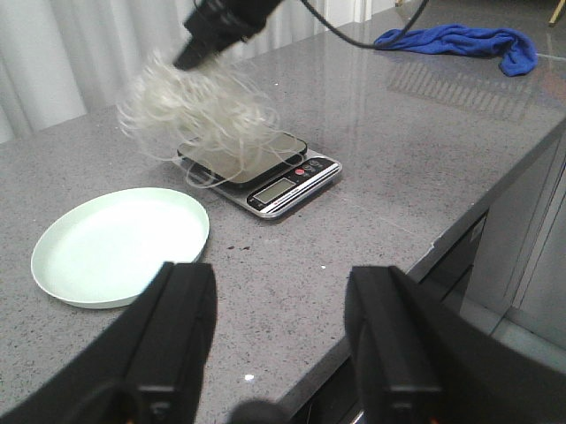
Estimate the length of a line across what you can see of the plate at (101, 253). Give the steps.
Actual span ≈ 17.8 cm
Edge pixels: (47, 292), (190, 196)
Span in pixels = √((190 - 47)² + (292 - 196)²) = 172 px
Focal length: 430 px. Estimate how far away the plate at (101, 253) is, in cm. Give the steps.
Depth = focal length · actual span / span in pixels = 430 · 17.8 / 172 = 44.5 cm
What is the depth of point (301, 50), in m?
1.040
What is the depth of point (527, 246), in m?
1.227
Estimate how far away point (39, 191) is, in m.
0.591
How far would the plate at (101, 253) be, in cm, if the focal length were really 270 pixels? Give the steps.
Depth = focal length · actual span / span in pixels = 270 · 17.8 / 172 = 27.9 cm
